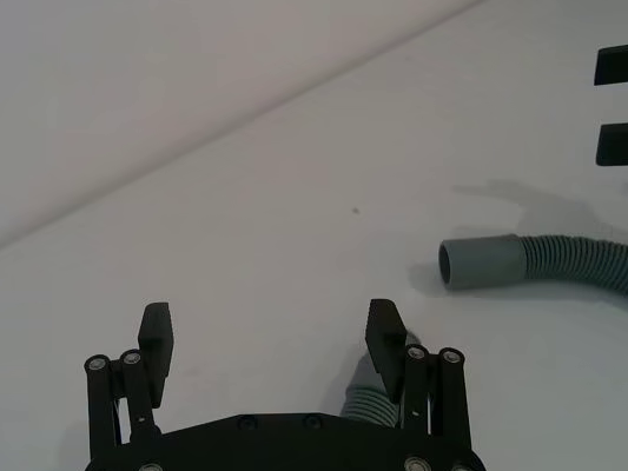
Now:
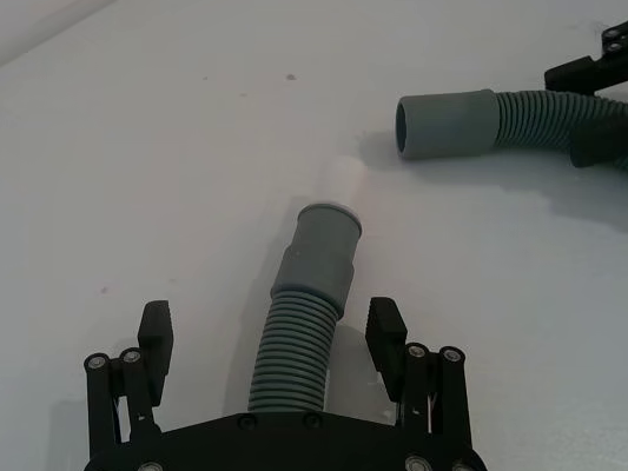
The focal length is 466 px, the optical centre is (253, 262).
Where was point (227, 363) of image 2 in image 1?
hidden
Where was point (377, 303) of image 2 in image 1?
on the gripper
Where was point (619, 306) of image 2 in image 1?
out of view
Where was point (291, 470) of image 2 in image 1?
on the gripper
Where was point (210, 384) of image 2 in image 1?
hidden
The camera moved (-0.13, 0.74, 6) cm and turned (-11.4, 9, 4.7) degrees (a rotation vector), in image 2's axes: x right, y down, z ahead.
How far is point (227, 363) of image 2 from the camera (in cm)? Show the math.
Same point in image 1: hidden, so can't triangulate
Depth ≈ 16.9 cm
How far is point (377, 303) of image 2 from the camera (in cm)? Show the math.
Same point in image 1: it moves with the camera, so can't triangulate
Depth ≈ 15.6 cm
